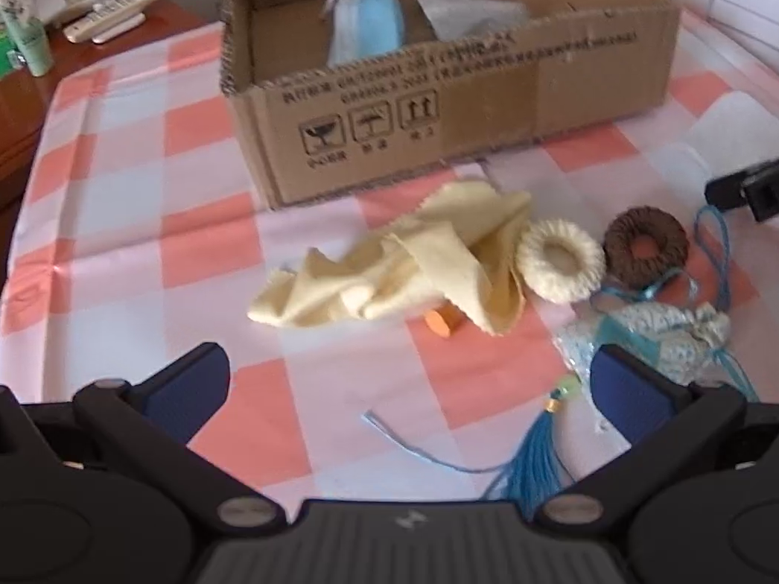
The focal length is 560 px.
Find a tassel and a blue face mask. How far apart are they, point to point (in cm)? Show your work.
Tassel: at (532, 461), depth ≈ 18.9 cm
Blue face mask: at (376, 26), depth ≈ 35.2 cm
Gap in the image plane ≈ 22.7 cm
Depth gap = 35.2 − 18.9 = 16.3 cm
Total distance = √(gap in the image plane² + depth gap²) = √(22.7² + 16.3²) = 27.9 cm
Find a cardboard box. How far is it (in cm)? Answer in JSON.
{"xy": [566, 89], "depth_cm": 29.1}
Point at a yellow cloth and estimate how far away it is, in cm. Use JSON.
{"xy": [409, 261], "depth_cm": 22.8}
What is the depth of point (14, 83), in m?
0.566
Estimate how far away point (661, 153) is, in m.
0.306
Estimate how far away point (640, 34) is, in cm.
27.9
